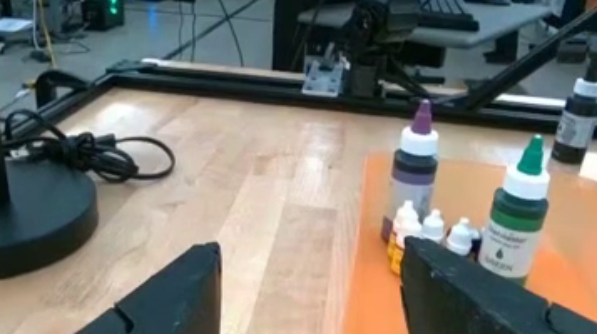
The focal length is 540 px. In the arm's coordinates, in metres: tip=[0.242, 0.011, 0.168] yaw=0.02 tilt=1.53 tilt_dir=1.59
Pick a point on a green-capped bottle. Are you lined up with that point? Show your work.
Green-capped bottle: at (520, 211)
Where the gripper would land if lowered vertically: below the picture
Error right in the picture ≈ 0.164 m
Error up in the picture ≈ 0.216 m
Picture right, in the arm's axes = (cos(yaw), sin(yaw)) = (cos(0.02), sin(0.02)) = (1.000, 0.020)
Picture up, in the arm's axes = (-sin(yaw), cos(yaw)) = (-0.020, 1.000)
Move = error right * picture right + error up * picture up = 0.164 * (1.000, 0.020) + 0.216 * (-0.020, 1.000) = (0.160, 0.219) m
Target = tip + move = (0.242, 0.011) + (0.160, 0.219) = (0.402, 0.230) m
Length of the move = sqrt(0.160^2 + 0.219^2) = 0.271 m
Lined up (within 0.02 m)? 0.271 >= 0.02, so no
